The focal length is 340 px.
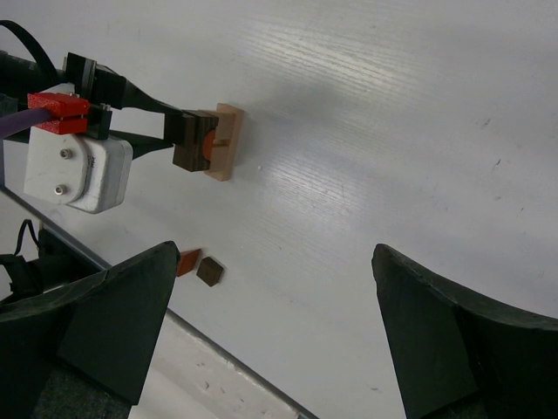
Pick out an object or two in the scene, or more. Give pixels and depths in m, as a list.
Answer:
- metal rail (218,350): 0.507 m
- tower (218,142): 0.386 m

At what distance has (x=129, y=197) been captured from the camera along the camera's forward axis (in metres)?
0.538

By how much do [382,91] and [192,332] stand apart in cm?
43.4

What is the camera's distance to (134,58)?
0.470 m

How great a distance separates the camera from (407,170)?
0.326 m

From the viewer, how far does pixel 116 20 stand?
473 mm

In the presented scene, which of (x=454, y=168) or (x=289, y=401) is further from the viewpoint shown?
(x=289, y=401)

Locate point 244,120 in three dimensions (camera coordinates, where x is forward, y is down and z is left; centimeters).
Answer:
(40.4, -10.2, 4.9)

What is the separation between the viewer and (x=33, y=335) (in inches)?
2.63

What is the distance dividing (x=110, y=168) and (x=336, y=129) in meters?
0.232

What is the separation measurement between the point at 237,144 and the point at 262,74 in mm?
86

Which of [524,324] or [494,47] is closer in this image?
[524,324]

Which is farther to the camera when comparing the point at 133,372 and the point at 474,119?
the point at 474,119

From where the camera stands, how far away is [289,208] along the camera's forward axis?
39.9 centimetres

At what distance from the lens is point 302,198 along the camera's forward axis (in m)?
0.388

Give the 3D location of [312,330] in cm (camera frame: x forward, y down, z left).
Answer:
(41.9, 15.0, -3.2)

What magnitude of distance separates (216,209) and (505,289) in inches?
13.11

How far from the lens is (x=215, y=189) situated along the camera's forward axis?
0.447 meters
